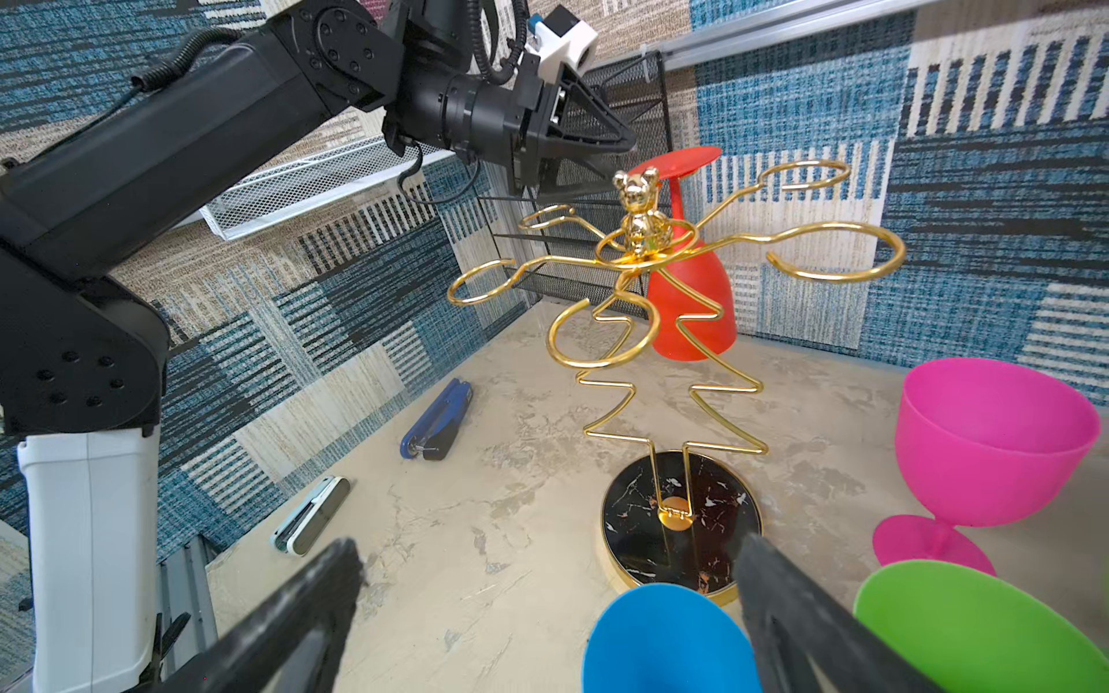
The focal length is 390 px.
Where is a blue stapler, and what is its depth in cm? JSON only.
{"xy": [429, 439], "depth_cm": 58.0}
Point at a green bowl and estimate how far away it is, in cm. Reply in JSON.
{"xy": [983, 639], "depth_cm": 18.3}
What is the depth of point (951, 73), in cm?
36.7
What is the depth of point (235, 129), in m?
0.23
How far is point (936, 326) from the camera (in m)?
0.47
